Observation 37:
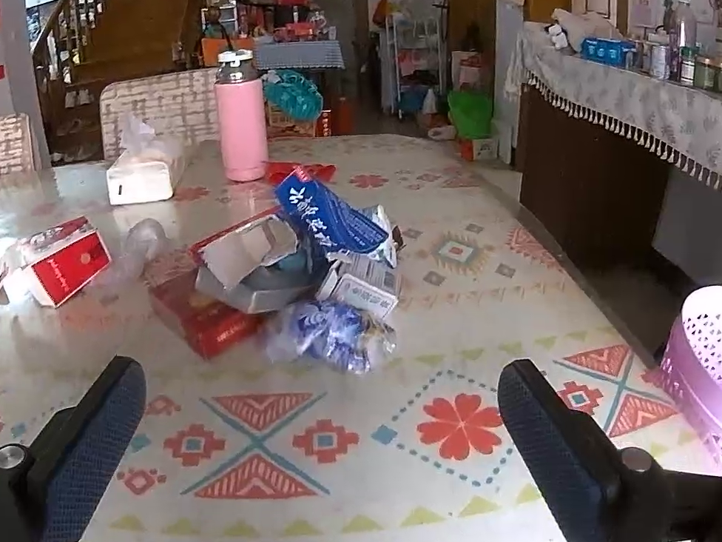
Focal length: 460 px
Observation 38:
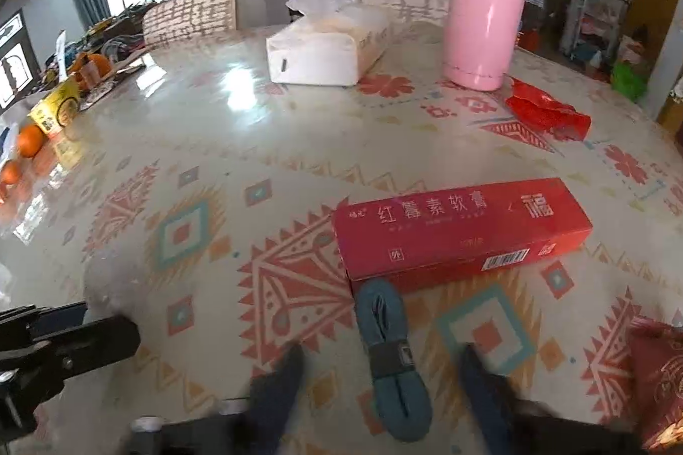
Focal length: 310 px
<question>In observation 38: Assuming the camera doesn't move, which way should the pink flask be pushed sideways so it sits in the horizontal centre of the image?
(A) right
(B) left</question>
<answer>B</answer>
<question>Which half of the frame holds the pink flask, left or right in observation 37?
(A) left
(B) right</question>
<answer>A</answer>
